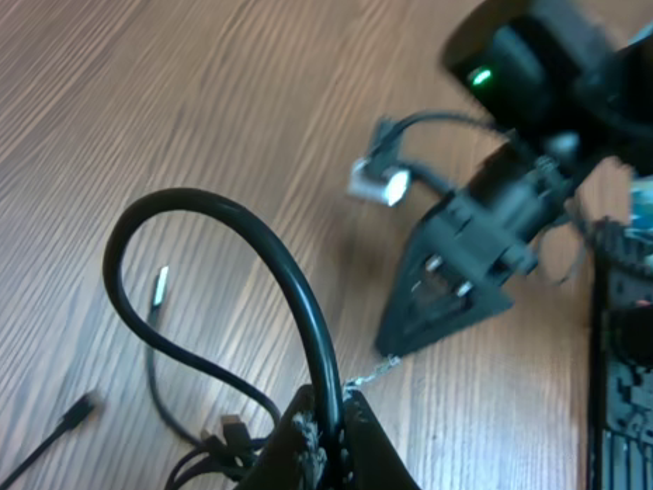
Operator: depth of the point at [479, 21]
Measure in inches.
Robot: It's 10.4 inches away.
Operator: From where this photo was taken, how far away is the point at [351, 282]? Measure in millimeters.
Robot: It's about 428 millimeters away.
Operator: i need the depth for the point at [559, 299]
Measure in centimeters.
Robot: Approximately 49.8 centimeters.
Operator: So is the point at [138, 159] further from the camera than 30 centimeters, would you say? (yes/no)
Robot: Yes.
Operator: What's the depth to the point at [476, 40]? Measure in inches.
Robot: Approximately 9.9 inches.
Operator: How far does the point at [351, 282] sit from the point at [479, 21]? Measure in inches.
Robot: It's about 9.6 inches.
